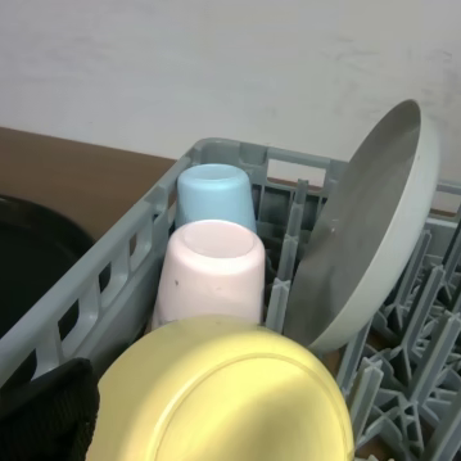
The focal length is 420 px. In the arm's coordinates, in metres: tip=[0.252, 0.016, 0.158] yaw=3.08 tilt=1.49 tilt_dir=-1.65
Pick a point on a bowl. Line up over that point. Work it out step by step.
Bowl: pixel (229, 397)
Where the gripper would land: below the picture
Gap right in the picture ≈ -0.016 m
Gap up in the picture ≈ 0.041 m
Picture right, in the arm's axes = (cos(yaw), sin(yaw)) = (cos(3.08), sin(3.08)) = (-0.998, 0.062)
Picture up, in the arm's axes = (-sin(yaw), cos(yaw)) = (-0.062, -0.998)
Move = gap right × picture right + gap up × picture up = -0.016 × (-0.998, 0.062) + 0.041 × (-0.062, -0.998) = (0.013, -0.042) m
New position = tip + move = (0.252, 0.016) + (0.013, -0.042) = (0.265, -0.026) m
Distance to move = √(0.013² + (-0.042)²) = 0.044 m
Lined up already (within 0.02 m)? 0.044 ≥ 0.02, so no
